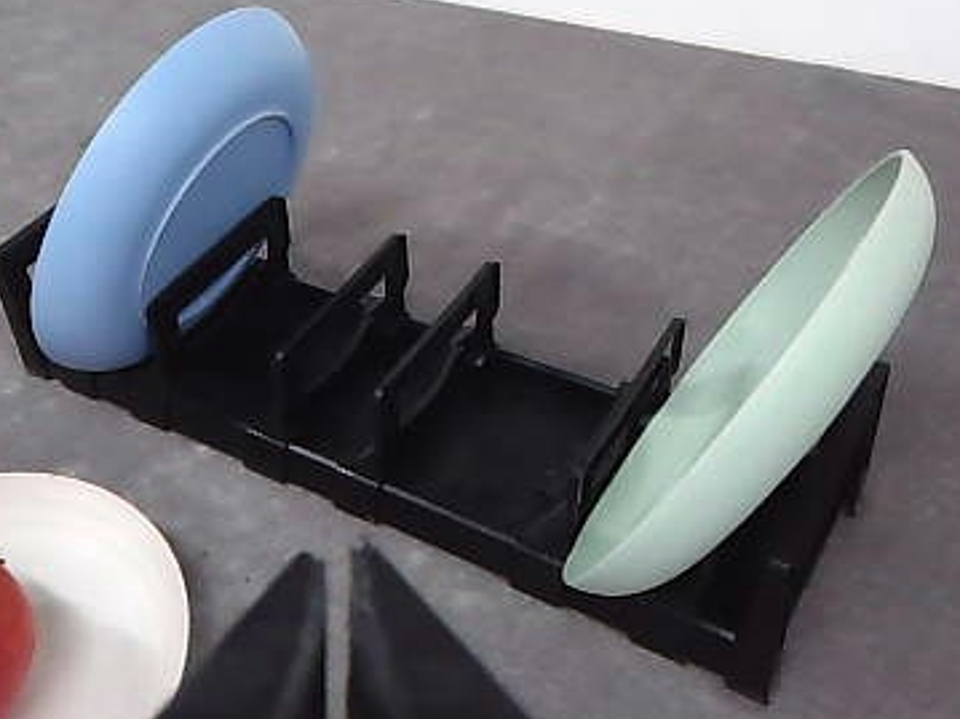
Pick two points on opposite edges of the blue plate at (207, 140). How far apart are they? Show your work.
Actual size ~ 18.5 cm
Opposite edges: (38, 337), (298, 38)
Apparent size = sqrt((298 - 38)**2 + (337 - 38)**2) = 396 px
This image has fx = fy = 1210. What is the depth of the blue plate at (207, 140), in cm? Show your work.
Depth = focal length * actual size / apparent size = 1210 * 18.5 / 396 = 56.5 cm
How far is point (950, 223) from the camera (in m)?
0.673
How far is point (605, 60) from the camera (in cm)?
85.5
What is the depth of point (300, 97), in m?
0.589
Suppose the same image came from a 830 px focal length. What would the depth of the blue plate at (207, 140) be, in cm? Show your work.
Depth = focal length * actual size / apparent size = 830 * 18.5 / 396 = 38.8 cm
